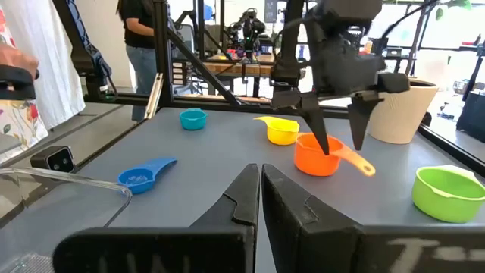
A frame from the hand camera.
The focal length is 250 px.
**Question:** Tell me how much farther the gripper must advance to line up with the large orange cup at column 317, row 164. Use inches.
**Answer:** The large orange cup at column 317, row 164: 11.3 inches.

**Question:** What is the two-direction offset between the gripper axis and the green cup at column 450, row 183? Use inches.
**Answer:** In the gripper's own frame, pointing the fingers straight at the green cup at column 450, row 183 calls for a shift of 11.8 inches right and 5.3 inches down.

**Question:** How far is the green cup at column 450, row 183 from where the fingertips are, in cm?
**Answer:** Roughly 40.0 centimetres.

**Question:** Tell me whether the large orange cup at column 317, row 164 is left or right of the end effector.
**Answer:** I'd say right.

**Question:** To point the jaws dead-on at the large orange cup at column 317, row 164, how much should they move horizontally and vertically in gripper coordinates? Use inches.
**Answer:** It's 4.5 inches right and 5.2 inches down in the gripper's frame.

